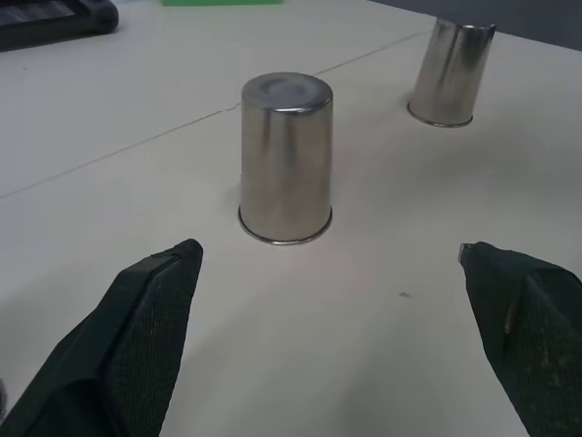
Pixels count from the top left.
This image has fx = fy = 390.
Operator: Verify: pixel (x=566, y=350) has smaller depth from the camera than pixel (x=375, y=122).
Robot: yes
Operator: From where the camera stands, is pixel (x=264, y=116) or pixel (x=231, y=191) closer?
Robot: pixel (x=264, y=116)
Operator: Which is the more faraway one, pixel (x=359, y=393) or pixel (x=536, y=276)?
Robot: pixel (x=359, y=393)
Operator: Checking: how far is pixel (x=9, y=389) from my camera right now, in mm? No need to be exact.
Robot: 154 mm
